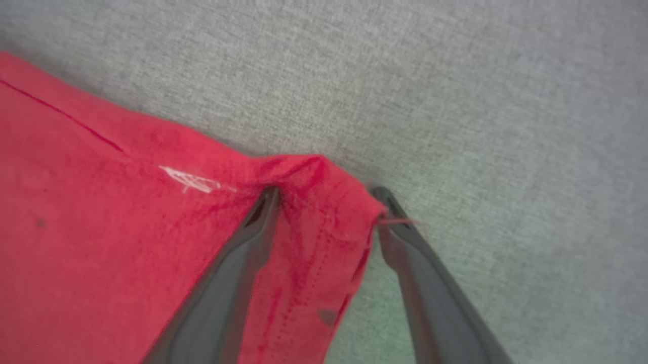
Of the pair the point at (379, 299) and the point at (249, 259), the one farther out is the point at (379, 299).
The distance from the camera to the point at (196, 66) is 8.8 cm.
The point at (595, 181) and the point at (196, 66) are 17.0 cm apart.
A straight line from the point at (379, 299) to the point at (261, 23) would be 11.6 cm long.
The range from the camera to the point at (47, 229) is 8.9 cm.
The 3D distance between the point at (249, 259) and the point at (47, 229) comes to 8.4 cm.
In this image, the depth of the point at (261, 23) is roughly 8.8 cm.
